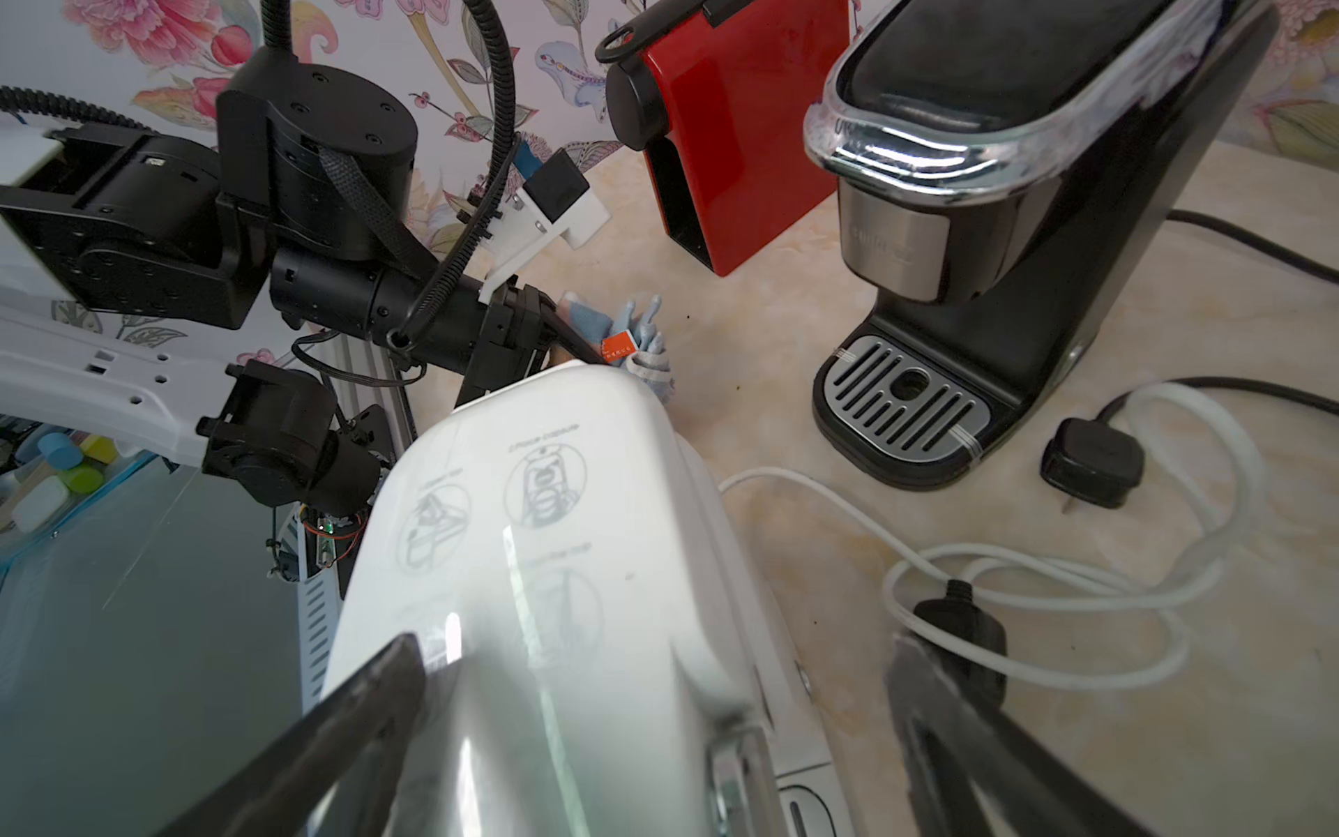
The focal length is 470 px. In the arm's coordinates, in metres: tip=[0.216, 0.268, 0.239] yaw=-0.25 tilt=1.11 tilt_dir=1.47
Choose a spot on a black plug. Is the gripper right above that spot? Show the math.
Black plug: at (950, 612)
Spot straight below the gripper: (657, 668)
Offset right in the image ≈ 0.105 m
Offset up in the image ≈ 0.049 m
Image right, in the arm's axes = (cos(yaw), sin(yaw)) = (cos(-0.25), sin(-0.25)) = (0.969, -0.247)
Image up, in the arm's axes = (-sin(yaw), cos(yaw)) = (0.247, 0.969)
Move = offset right * image right + offset up * image up = 0.105 * (0.969, -0.247) + 0.049 * (0.247, 0.969) = (0.114, 0.022) m
Target = tip + move = (0.216, 0.268) + (0.114, 0.022) = (0.330, 0.290) m
Length of the move = sqrt(0.114^2 + 0.022^2) = 0.116 m
Lined up (within 0.02 m)? 0.116 >= 0.02, so no
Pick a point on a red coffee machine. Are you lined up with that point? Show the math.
Red coffee machine: at (718, 71)
Spot straight below the gripper: (657, 668)
Offset right in the image ≈ 0.029 m
Offset up in the image ≈ 0.388 m
Image right, in the arm's axes = (cos(yaw), sin(yaw)) = (cos(-0.25), sin(-0.25)) = (0.969, -0.247)
Image up, in the arm's axes = (-sin(yaw), cos(yaw)) = (0.247, 0.969)
Move = offset right * image right + offset up * image up = 0.029 * (0.969, -0.247) + 0.388 * (0.247, 0.969) = (0.124, 0.369) m
Target = tip + move = (0.216, 0.268) + (0.124, 0.369) = (0.340, 0.637) m
Length of the move = sqrt(0.124^2 + 0.369^2) = 0.389 m
Lined up (within 0.02 m)? 0.389 >= 0.02, so no
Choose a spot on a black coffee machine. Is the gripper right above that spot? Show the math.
Black coffee machine: at (1011, 126)
Spot straight below the gripper: (657, 668)
Offset right in the image ≈ 0.114 m
Offset up in the image ≈ 0.135 m
Image right, in the arm's axes = (cos(yaw), sin(yaw)) = (cos(-0.25), sin(-0.25)) = (0.969, -0.247)
Image up, in the arm's axes = (-sin(yaw), cos(yaw)) = (0.247, 0.969)
Move = offset right * image right + offset up * image up = 0.114 * (0.969, -0.247) + 0.135 * (0.247, 0.969) = (0.144, 0.103) m
Target = tip + move = (0.216, 0.268) + (0.144, 0.103) = (0.360, 0.371) m
Length of the move = sqrt(0.144^2 + 0.103^2) = 0.177 m
Lined up (within 0.02 m)? 0.177 >= 0.02, so no
